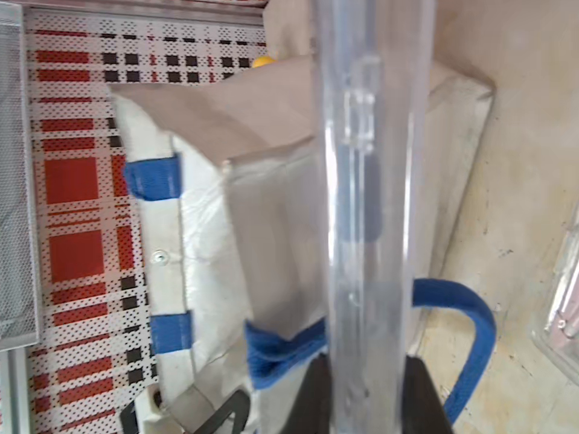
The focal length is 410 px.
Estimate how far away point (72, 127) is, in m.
0.679
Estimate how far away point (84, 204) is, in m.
0.674
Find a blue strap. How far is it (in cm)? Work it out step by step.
Pixel: (152, 177)
Edge pixels: (126, 183), (180, 175)
Span in the image = sqrt((180 - 126)^2 + (183 - 175)^2) = 55 px
Physical span: about 3.4 cm
Depth = focal length * physical span / span in the image = 410 * 3.4 / 55 = 25.3 cm
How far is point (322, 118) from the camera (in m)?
0.073
